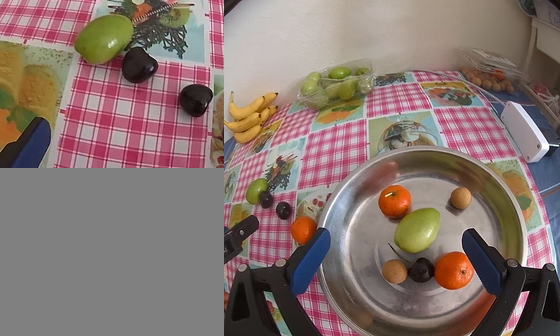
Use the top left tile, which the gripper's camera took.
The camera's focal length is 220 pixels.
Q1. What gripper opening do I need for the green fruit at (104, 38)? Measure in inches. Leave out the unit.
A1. 1.4

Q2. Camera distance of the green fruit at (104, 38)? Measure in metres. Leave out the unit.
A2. 0.175

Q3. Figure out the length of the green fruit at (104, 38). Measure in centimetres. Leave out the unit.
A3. 5.1

